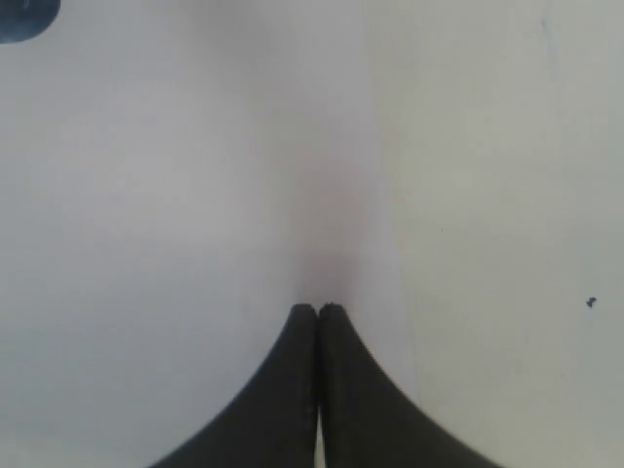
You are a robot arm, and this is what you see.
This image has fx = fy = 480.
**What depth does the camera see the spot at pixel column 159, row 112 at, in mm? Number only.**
134

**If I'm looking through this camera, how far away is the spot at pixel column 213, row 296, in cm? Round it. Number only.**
13

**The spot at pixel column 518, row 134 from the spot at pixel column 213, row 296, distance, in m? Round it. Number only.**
0.10

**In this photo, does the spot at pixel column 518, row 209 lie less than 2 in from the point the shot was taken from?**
no

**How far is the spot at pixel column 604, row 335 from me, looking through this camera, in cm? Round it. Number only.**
14

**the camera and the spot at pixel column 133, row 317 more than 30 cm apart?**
no

